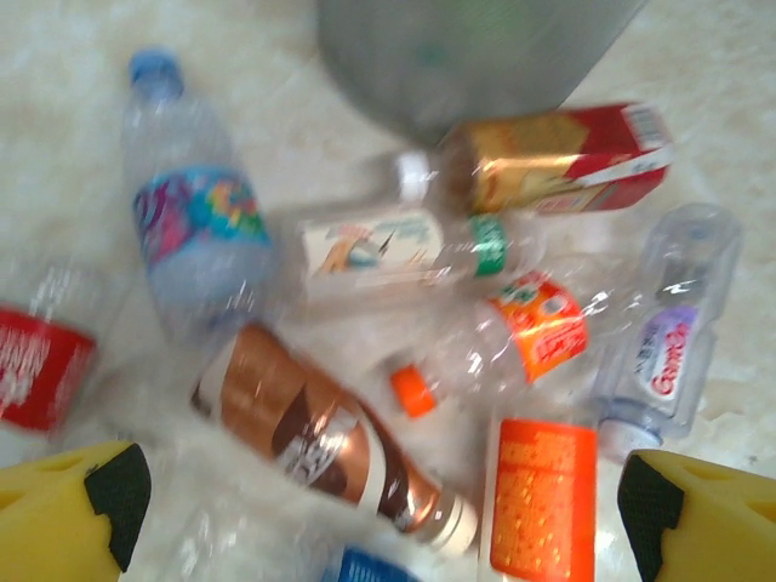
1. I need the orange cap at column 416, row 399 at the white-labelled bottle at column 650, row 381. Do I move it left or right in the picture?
right
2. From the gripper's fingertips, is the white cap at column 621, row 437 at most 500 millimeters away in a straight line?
yes
